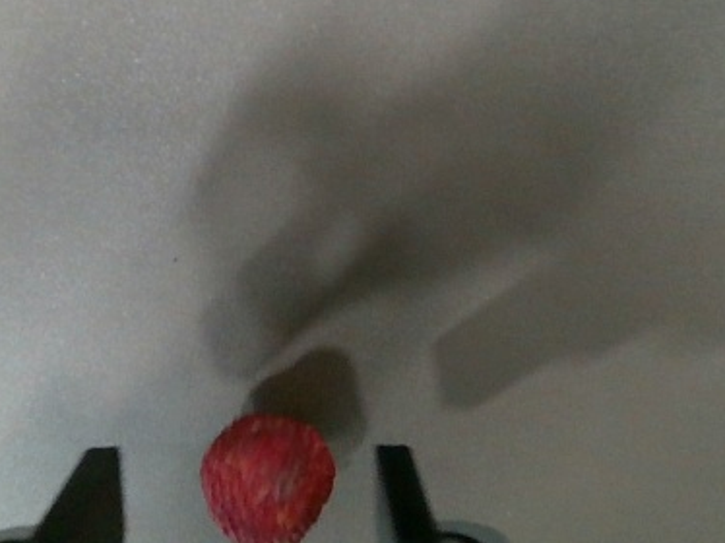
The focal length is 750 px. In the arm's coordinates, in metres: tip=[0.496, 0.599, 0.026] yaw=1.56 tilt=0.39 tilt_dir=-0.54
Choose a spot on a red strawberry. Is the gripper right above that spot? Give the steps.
Red strawberry: pixel (268, 470)
Where the gripper would land: (248, 479)
Offset right in the image ≈ 0.006 m
Offset up in the image ≈ 0.009 m
Image right, in the arm's axes = (cos(yaw), sin(yaw)) = (cos(1.56), sin(1.56)) = (0.011, 1.000)
Image up, in the arm's axes = (-sin(yaw), cos(yaw)) = (-1.000, 0.011)
Move = offset right × image right + offset up × image up = 0.006 × (0.011, 1.000) + 0.009 × (-1.000, 0.011) = (-0.009, 0.006) m
Goal = tip + move = (0.496, 0.599) + (-0.009, 0.006) = (0.487, 0.605) m
Distance to move = √((-0.009)² + 0.006²) = 0.011 m
Lined up (within 0.02 m)? 0.011 < 0.02, so yes
